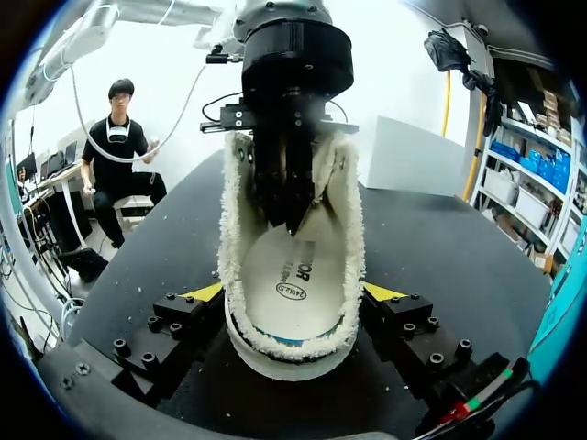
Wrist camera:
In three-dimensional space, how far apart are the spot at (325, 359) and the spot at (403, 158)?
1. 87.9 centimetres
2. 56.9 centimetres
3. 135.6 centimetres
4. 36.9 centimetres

4.

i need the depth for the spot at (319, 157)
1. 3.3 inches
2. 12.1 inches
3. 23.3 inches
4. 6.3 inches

4.

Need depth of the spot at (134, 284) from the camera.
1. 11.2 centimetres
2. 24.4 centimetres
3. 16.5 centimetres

1.

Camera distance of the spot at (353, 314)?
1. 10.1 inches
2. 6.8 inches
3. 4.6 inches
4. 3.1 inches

4.

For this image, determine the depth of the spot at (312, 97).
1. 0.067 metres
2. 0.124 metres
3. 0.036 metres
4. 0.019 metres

2.

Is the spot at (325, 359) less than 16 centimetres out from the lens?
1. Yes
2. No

1.

